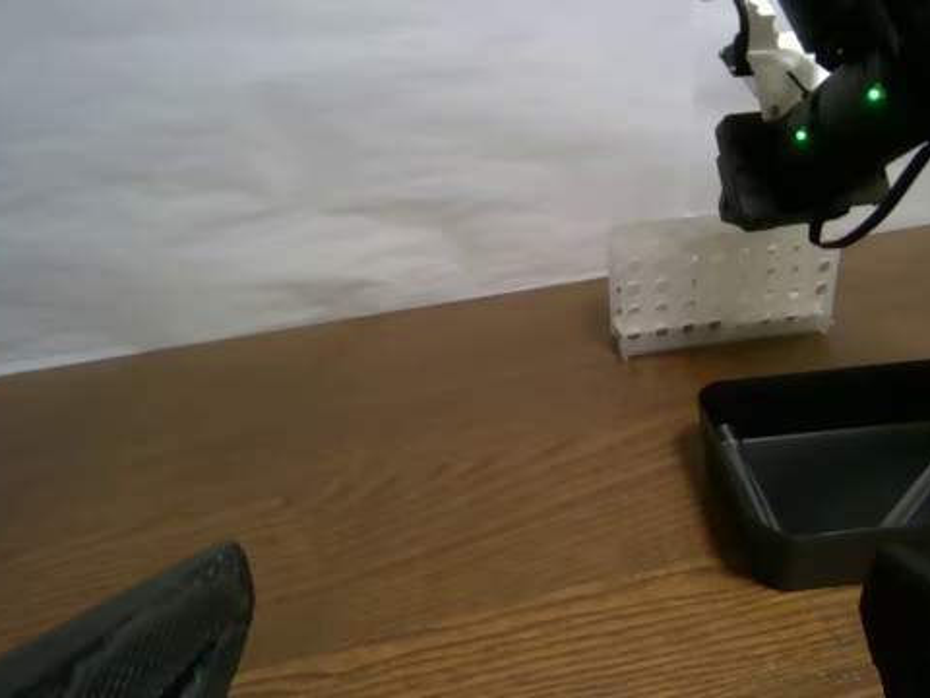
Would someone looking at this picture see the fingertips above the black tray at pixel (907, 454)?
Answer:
No.
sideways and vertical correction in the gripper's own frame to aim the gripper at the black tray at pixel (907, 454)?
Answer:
Shift 0.211 m to the right and 0.154 m down.
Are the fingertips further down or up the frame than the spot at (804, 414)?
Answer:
The fingertips are further down in the frame.
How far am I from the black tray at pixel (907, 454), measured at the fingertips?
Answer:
0.363 m, roughly.
